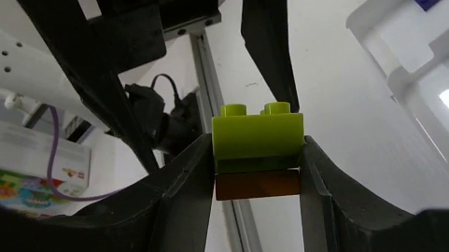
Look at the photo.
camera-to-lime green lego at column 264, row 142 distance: 12.9 centimeters.
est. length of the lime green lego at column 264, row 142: 3.2 centimeters.
